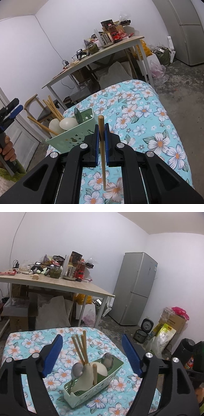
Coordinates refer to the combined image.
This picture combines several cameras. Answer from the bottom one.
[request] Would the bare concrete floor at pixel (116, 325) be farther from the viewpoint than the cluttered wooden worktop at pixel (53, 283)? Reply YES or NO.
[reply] YES
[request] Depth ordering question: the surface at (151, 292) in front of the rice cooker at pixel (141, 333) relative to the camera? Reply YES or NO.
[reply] NO
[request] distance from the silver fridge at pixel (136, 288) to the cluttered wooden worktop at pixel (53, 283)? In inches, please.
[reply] 64.8 inches
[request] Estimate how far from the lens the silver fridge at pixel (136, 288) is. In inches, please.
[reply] 74.2 inches
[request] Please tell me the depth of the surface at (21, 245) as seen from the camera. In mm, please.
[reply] 1103 millimeters
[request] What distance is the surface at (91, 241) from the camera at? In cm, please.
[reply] 169.7 centimeters
